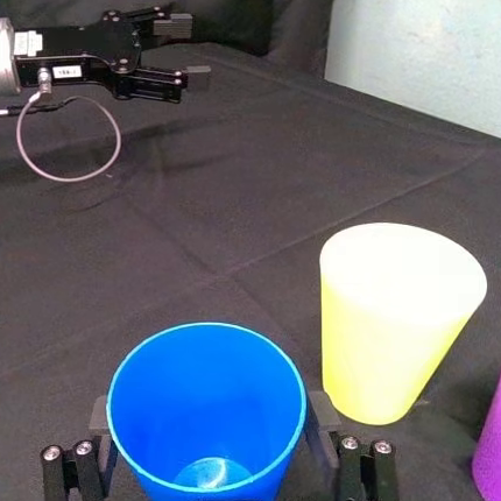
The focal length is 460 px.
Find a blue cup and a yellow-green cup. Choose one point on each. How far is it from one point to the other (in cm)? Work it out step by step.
Blue cup: at (207, 406), depth ≈ 18.7 cm
Yellow-green cup: at (389, 358), depth ≈ 18.2 cm
Offset in the image plane ≈ 7.5 cm
Depth offset = 18.7 - 18.2 = 0.5 cm
Total distance = sqrt(offset in the image plane^2 + depth offset^2) = sqrt(7.5^2 + 0.5^2) = 7.5 cm
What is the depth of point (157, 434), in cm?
18.3
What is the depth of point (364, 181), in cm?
40.6
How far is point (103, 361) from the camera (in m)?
0.268
